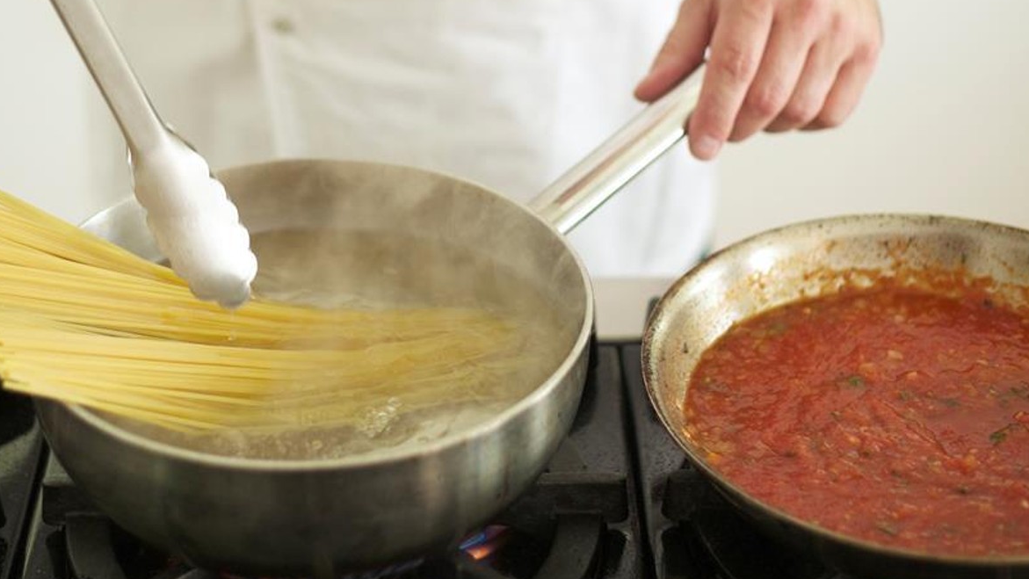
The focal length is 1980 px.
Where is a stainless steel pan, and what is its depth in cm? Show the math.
Pixel: (370, 481)
Edges: (152, 541), (697, 90)
Apparent size = sqrt((697 - 152)^2 + (541 - 90)^2) = 707 px
Actual size ≈ 30.1 cm
Depth = focal length * actual size / apparent size = 1980 * 30.1 / 707 = 84.3 cm
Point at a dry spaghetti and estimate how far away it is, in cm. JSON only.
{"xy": [176, 336], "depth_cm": 95.7}
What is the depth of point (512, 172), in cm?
140.5
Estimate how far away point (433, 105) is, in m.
1.378
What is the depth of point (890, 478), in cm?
94.3
